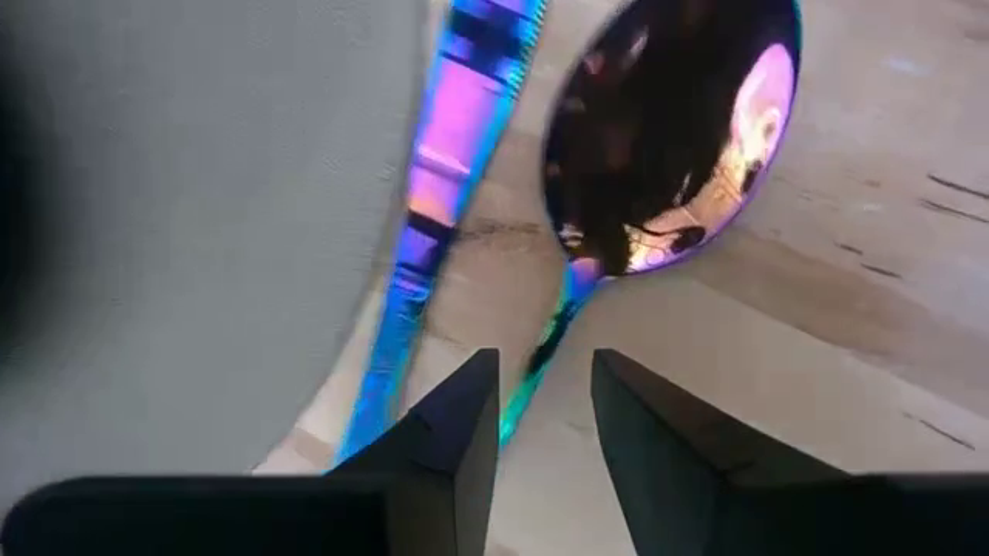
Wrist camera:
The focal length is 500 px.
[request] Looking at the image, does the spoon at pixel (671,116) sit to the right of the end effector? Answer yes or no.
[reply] Yes.
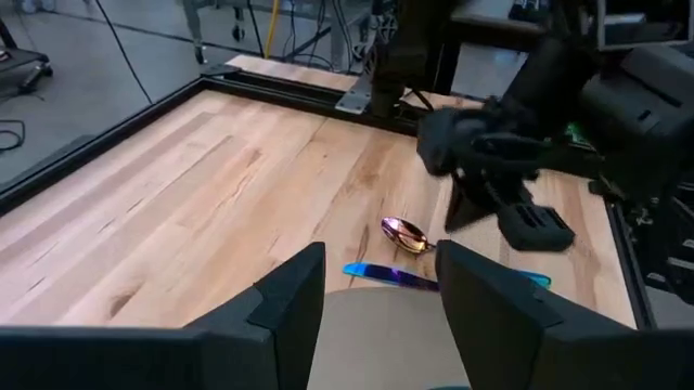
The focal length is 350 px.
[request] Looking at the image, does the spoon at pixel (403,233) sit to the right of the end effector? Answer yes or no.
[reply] Yes.
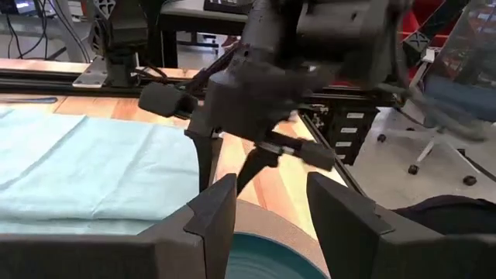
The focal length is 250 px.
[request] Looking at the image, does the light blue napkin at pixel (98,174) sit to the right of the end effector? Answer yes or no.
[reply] No.
